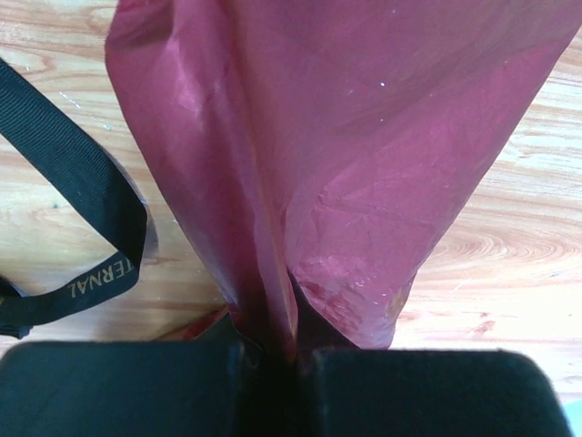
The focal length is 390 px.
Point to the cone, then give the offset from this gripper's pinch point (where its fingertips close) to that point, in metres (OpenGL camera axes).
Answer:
[388,137], offset (0.042, 0.051, -0.003)

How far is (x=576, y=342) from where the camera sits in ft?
1.279

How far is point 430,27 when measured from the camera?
12.6cm

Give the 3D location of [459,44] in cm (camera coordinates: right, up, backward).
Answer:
(5.5, 5.7, -12.9)

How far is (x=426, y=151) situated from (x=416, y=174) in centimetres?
1.0

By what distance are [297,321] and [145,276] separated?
0.188 meters

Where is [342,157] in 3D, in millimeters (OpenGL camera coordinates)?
(20, 24, -157)

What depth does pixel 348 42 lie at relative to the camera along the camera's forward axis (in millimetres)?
129

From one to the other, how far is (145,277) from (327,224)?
140mm

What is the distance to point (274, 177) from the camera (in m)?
0.155

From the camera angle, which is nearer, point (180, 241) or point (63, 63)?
point (63, 63)

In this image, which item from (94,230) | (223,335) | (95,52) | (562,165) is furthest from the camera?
(94,230)

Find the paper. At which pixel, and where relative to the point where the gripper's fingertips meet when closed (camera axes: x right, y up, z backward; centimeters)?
[342,137], offset (2.4, 5.1, -0.2)

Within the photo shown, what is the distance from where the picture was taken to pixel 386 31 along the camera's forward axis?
12.7cm

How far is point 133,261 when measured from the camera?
20.6cm

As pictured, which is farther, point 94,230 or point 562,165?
point 94,230

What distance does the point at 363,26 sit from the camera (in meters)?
0.126

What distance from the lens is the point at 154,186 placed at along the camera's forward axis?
18.4 centimetres

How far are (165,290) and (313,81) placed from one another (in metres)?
0.189
